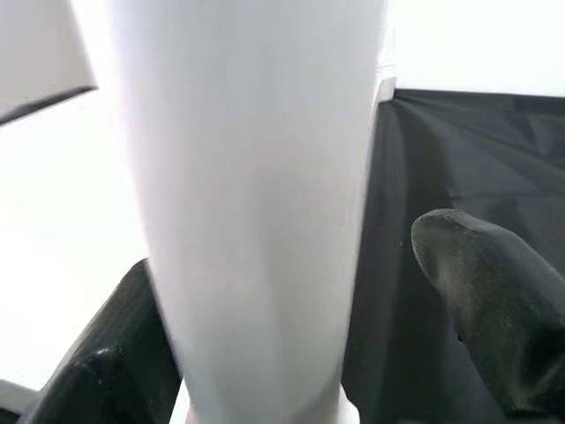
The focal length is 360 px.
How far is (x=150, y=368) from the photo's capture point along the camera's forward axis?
6.3cm

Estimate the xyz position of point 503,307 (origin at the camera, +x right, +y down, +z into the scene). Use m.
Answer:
(0.039, 0.018, 0.063)

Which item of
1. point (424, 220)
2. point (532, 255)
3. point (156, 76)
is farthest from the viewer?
point (424, 220)

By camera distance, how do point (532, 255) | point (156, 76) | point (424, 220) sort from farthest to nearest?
point (424, 220), point (532, 255), point (156, 76)

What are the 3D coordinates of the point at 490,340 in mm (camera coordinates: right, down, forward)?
(38, 24, 65)

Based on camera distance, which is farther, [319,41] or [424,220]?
[424,220]

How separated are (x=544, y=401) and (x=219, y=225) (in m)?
0.058

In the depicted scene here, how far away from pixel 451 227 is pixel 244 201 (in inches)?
2.12

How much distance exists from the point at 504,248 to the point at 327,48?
1.97 inches

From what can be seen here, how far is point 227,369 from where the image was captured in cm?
6.4

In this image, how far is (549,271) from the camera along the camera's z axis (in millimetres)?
63

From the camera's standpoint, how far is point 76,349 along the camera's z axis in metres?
0.060

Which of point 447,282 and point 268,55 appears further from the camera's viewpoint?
point 447,282

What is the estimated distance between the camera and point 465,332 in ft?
0.241

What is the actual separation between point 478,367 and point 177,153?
0.070 meters

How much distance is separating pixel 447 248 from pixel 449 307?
1.3cm

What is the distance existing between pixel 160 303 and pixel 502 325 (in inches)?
2.44

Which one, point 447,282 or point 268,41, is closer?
point 268,41

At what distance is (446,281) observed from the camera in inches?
3.19

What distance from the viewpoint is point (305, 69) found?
51 mm

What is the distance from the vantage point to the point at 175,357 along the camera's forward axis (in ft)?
0.229

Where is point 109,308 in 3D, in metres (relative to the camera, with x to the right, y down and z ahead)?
(-0.032, 0.018, 0.065)

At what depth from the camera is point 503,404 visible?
0.208 feet
